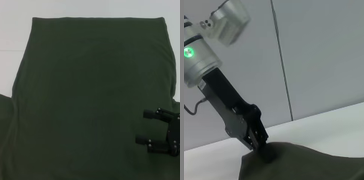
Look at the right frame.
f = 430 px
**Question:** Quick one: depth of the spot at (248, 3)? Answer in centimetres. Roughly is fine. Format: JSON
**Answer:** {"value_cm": 82}

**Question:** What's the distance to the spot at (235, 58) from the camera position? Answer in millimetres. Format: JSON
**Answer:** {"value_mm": 833}

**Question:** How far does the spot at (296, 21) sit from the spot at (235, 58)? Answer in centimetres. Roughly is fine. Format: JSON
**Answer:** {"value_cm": 14}

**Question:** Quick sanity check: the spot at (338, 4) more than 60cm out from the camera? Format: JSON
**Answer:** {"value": true}

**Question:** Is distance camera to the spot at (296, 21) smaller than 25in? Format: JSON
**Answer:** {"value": false}

